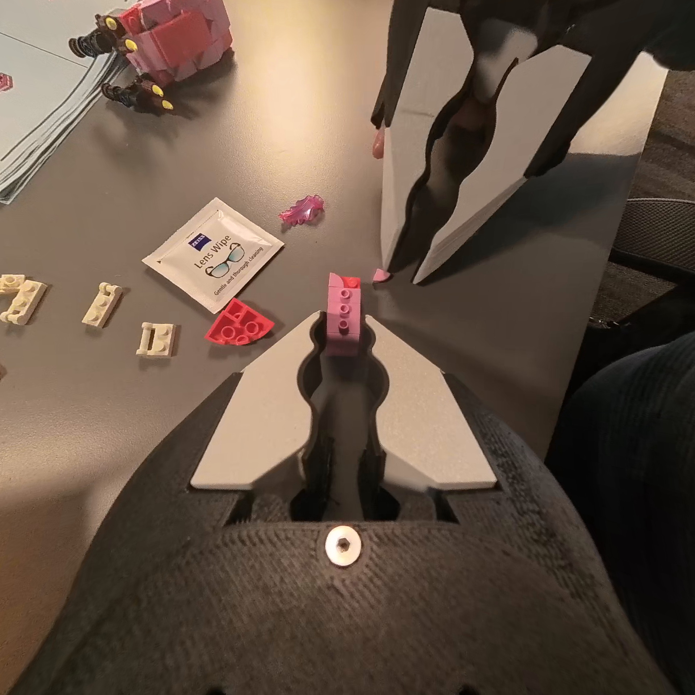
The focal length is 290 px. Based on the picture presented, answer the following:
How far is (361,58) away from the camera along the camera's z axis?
21.2cm

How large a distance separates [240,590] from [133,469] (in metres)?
0.114

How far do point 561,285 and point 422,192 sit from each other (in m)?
0.100

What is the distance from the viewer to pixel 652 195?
42.93 inches

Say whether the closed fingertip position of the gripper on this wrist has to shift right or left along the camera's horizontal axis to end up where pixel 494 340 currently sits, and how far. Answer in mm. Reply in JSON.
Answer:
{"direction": "right", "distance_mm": 79}

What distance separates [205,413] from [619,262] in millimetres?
379

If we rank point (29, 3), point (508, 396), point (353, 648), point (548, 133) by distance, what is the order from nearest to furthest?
point (353, 648)
point (548, 133)
point (508, 396)
point (29, 3)

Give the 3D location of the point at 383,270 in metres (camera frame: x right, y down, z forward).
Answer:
(0.020, -0.043, 0.162)

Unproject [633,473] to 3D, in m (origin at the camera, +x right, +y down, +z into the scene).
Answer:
(0.161, 0.071, 0.165)

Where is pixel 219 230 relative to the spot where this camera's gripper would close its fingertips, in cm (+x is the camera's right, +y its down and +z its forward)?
(-7.1, -5.0, 1.0)

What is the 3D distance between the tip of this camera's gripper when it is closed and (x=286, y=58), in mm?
202

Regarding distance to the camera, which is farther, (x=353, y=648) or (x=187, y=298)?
(x=187, y=298)

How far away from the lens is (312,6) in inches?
8.83

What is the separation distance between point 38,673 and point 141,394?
0.113 metres

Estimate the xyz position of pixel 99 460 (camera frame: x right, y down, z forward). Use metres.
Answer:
(-0.109, 0.049, 0.127)

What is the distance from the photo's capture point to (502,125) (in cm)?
12.1

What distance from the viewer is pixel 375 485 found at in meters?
0.133

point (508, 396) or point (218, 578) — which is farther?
point (508, 396)

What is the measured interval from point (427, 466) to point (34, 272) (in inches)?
8.16

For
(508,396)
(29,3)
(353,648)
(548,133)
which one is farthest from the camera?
(29,3)

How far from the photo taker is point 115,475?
0.126 metres

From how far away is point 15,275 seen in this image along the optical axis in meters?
0.144

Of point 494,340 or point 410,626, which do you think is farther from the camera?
point 494,340

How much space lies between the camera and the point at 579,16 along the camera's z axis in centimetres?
10.7

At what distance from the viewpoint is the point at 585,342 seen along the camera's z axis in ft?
0.903

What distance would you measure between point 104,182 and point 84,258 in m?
0.050

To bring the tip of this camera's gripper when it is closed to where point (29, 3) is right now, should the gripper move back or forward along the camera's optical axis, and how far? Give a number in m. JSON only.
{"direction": "forward", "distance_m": 0.034}
